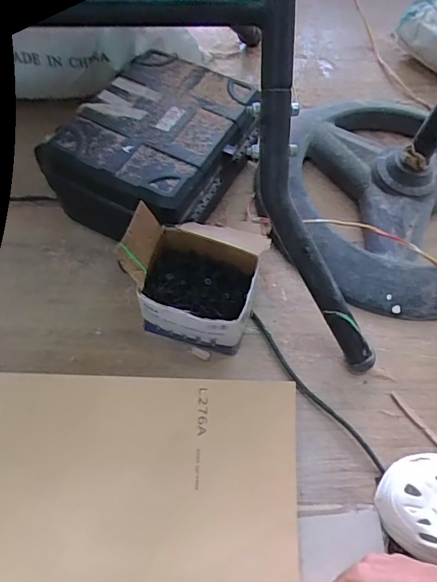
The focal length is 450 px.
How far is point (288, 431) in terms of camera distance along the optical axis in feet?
1.59

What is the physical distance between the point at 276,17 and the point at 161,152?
0.666 ft

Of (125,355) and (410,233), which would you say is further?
(410,233)

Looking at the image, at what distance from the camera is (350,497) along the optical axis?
502 mm

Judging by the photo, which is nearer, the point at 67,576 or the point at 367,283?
the point at 67,576

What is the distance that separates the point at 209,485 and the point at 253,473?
1.86 inches

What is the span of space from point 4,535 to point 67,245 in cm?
35.7

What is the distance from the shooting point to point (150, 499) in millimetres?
456

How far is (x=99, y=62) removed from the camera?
2.174 feet

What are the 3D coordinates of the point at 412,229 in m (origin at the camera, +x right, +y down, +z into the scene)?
(0.272, -0.086, 0.634)

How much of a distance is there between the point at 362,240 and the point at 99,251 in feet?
1.25

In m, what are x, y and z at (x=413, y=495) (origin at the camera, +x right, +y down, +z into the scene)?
(0.202, 0.212, 0.467)

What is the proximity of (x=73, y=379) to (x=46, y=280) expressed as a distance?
0.581ft

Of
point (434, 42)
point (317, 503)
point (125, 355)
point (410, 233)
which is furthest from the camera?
point (434, 42)

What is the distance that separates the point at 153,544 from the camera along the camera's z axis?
44.4 cm

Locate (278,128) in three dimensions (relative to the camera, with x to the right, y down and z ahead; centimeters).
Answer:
(5.9, -16.1, 44.7)

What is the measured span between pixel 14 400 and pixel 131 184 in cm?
26.7

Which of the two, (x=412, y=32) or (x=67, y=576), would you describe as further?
(x=412, y=32)

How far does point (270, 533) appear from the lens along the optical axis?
45.8 centimetres

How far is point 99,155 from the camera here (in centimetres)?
53.8

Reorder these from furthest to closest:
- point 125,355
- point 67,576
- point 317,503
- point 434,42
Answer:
point 434,42 > point 125,355 > point 317,503 > point 67,576

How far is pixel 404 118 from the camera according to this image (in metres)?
0.76

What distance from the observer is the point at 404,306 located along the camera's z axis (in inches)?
23.81
